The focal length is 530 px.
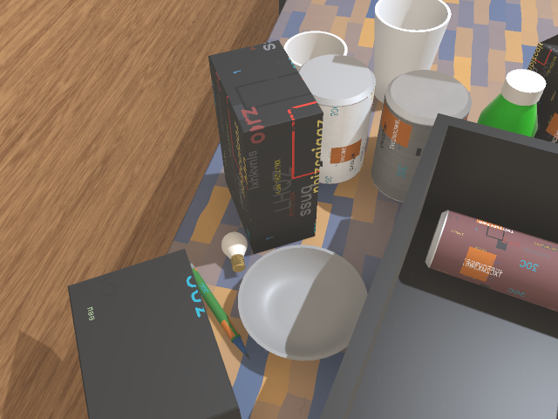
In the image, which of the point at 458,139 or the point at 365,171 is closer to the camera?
the point at 458,139

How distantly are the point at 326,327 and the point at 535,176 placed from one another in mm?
207

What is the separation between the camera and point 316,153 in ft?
1.356

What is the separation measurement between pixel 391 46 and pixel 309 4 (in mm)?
254

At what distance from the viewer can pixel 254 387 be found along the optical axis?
412 mm

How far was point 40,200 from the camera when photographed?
713 mm

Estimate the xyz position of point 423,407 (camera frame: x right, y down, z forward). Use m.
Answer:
(0.109, 0.149, 0.398)

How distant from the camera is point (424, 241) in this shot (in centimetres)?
49.4

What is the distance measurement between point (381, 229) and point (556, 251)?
0.149 m

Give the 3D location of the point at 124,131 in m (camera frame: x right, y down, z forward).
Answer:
(-0.269, -0.136, 0.907)

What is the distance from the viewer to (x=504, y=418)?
1.289ft

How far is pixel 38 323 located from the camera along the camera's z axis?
76.4 cm

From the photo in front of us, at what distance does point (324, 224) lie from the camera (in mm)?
511

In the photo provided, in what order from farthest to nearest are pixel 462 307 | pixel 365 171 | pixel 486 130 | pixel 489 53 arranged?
pixel 489 53 → pixel 365 171 → pixel 462 307 → pixel 486 130

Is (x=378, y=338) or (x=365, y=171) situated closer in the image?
(x=378, y=338)

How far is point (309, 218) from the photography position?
0.477m

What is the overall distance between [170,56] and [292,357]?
789 mm
